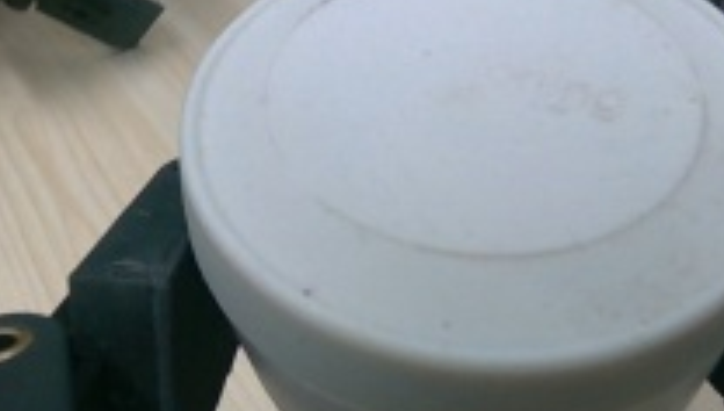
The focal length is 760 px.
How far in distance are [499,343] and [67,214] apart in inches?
7.69

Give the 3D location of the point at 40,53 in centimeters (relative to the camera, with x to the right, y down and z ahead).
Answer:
(-11.6, -5.5, 27.3)

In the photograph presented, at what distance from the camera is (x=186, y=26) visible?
280 millimetres

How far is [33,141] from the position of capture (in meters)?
0.244

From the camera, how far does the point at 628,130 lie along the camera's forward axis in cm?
6.4

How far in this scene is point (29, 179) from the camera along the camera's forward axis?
233 mm

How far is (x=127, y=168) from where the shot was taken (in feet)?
0.769

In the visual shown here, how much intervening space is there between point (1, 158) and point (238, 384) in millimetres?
114

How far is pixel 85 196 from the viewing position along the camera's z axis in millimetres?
227

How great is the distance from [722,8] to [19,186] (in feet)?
0.654

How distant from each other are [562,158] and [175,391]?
41mm

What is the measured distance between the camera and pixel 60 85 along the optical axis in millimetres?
261

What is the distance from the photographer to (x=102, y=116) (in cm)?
25.0

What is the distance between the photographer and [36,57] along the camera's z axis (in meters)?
0.271

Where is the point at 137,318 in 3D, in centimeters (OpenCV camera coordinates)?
(-2.0, 1.0, 6.9)

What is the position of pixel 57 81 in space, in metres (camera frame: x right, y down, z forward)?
(-0.105, -0.043, 0.262)
